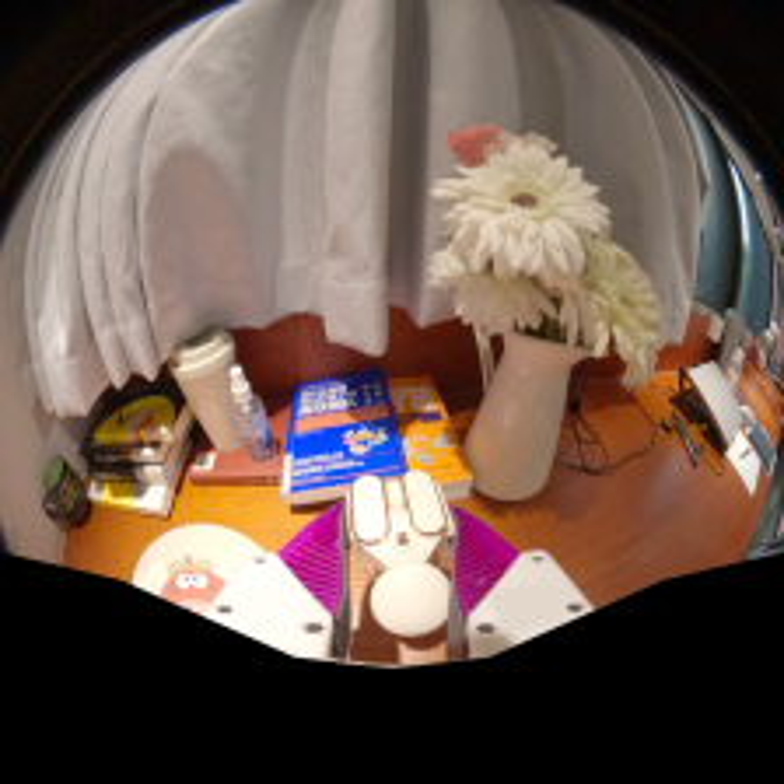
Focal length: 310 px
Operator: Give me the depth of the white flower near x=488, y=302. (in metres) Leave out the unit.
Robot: 0.207
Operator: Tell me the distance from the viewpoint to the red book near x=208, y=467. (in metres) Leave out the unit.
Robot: 0.358
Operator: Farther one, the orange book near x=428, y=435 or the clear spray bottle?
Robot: orange book
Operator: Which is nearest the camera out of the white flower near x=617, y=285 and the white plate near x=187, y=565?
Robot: white flower
